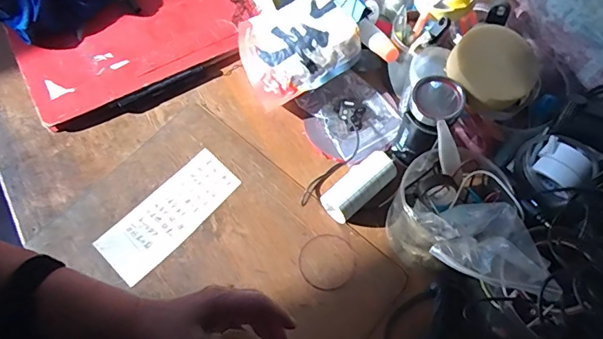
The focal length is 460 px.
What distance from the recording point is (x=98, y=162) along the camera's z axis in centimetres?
65.7

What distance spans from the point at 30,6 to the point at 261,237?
1.648 ft

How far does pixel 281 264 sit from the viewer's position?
1.948 feet

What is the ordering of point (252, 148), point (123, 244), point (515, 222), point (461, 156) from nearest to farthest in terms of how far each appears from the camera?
1. point (515, 222)
2. point (461, 156)
3. point (123, 244)
4. point (252, 148)

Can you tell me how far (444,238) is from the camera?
48.7 cm

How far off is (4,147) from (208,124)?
28.6 centimetres

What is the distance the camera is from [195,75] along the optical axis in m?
0.71

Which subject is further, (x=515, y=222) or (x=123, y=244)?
(x=123, y=244)

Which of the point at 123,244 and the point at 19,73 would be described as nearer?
the point at 123,244

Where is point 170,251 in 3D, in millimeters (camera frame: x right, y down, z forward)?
(-172, 107, 605)

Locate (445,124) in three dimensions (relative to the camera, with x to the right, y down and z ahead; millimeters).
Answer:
(158, -50, 509)

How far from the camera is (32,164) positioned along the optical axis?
2.123ft

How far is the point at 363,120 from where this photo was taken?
2.194 ft

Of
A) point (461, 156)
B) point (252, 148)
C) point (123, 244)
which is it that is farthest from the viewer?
point (252, 148)

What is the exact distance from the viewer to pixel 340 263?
59.7 cm

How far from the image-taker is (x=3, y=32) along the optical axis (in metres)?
0.73

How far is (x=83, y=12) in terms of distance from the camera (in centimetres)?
73.0

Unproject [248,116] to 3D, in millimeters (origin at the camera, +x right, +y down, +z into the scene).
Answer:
(-79, -79, 689)

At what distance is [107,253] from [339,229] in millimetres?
302

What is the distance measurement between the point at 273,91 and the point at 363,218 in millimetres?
220

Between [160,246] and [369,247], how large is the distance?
276mm

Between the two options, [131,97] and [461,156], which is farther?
[131,97]

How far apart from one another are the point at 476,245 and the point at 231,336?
267 mm
